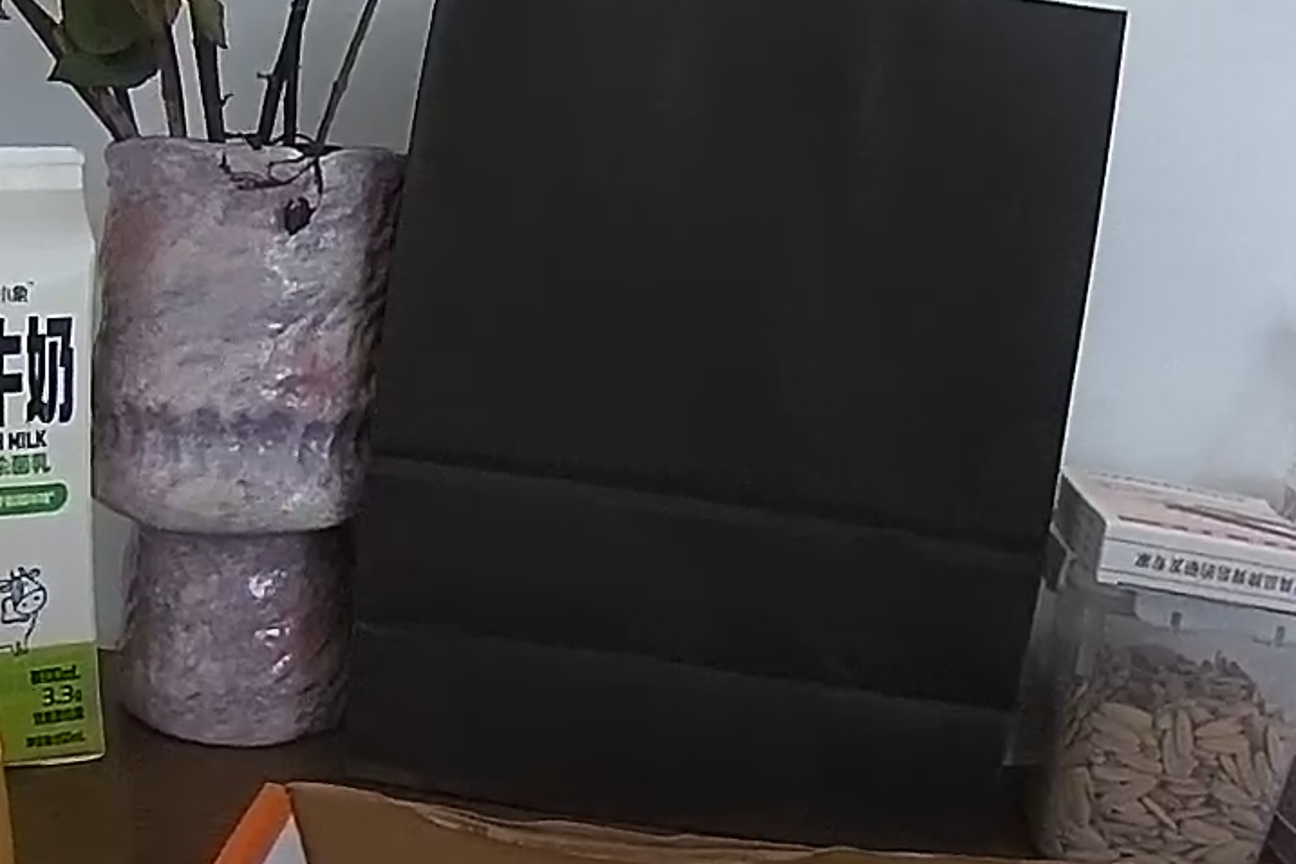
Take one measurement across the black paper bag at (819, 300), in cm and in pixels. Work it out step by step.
Physical size ≈ 25.0 cm
Edges: (397, 237), (1078, 340)
Size in the image = √((1078 − 397)² + (340 − 237)²) = 689 px
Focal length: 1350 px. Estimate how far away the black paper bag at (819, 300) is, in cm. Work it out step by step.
Depth = focal length × physical size ÷ size in the image = 1350 × 25.0 ÷ 689 = 49.0 cm
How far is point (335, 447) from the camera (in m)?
0.50
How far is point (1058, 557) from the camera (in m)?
0.50
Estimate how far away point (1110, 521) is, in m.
0.43
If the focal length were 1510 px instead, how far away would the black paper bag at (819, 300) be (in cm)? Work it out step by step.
Depth = focal length × physical size ÷ size in the image = 1510 × 25.0 ÷ 689 = 54.8 cm
